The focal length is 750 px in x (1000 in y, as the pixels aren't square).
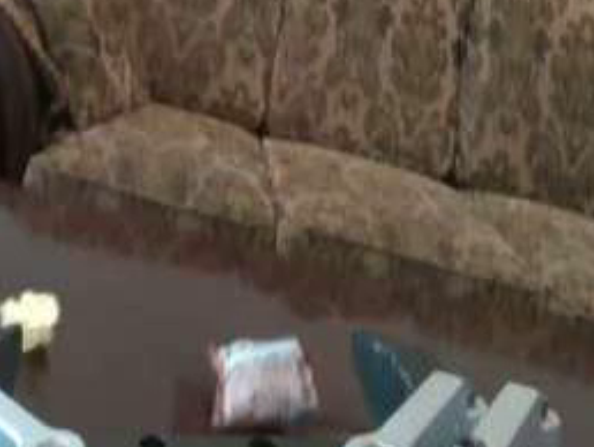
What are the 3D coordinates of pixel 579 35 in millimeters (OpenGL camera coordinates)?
(766, 397, -2209)

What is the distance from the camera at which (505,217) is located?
2010 mm

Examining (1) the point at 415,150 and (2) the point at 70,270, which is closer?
(2) the point at 70,270

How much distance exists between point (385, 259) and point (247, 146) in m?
0.494

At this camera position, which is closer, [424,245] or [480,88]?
[424,245]

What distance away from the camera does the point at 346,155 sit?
6.825 ft

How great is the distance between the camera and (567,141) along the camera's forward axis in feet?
7.257

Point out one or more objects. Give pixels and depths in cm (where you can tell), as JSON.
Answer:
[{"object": "paper wad", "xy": [26, 319]}, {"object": "silvery wrapper", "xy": [259, 383], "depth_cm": 75.6}]

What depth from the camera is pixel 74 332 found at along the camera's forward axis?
2.572ft

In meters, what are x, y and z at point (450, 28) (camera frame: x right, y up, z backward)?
(0.425, 0.417, -2.195)

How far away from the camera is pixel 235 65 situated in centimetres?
207.5

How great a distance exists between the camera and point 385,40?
215.4 cm

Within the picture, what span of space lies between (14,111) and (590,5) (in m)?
1.594

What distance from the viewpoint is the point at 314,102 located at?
2119mm

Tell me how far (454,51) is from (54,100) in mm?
1162

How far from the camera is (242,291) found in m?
1.014

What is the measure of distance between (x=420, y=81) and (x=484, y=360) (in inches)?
47.40

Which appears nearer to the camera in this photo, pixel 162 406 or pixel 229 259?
pixel 162 406
